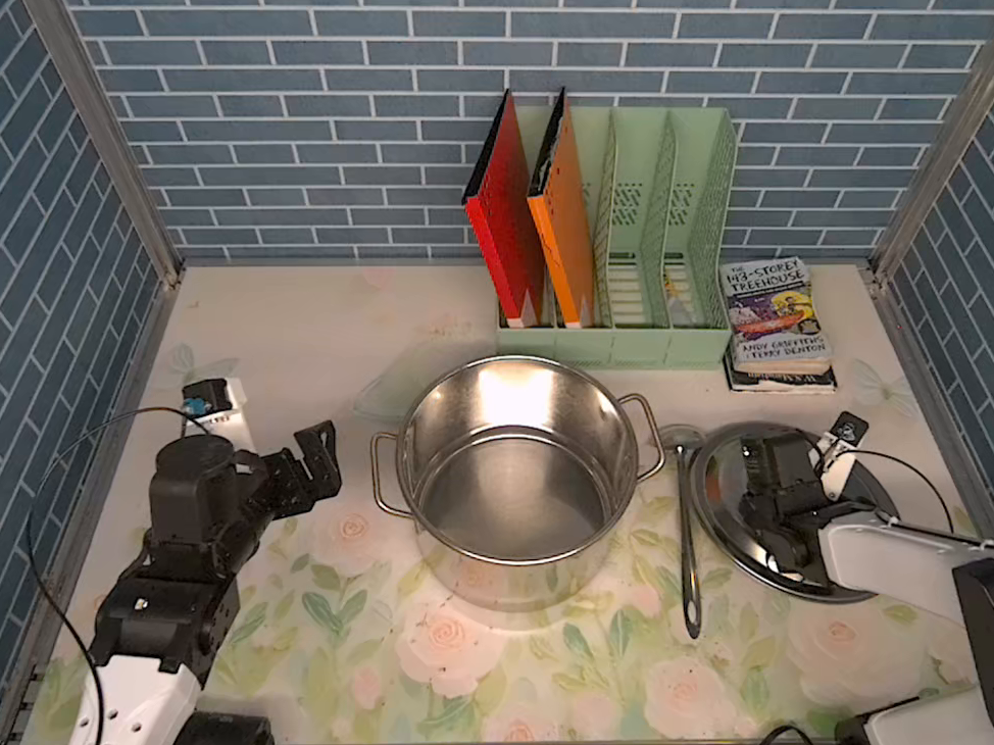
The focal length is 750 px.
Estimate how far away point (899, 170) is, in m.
1.14
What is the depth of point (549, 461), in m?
0.97
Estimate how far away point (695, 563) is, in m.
0.90
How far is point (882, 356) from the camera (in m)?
1.13
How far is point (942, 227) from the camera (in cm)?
112.9
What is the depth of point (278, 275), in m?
1.22
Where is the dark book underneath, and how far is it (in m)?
(825, 378), 1.067 m
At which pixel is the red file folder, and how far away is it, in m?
(497, 197), 0.902 m
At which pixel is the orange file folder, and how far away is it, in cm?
(554, 193), 90.5 cm
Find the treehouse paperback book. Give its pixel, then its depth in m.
(776, 330), 1.087 m
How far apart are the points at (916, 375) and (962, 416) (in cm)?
8.8
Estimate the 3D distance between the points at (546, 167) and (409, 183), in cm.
30.8
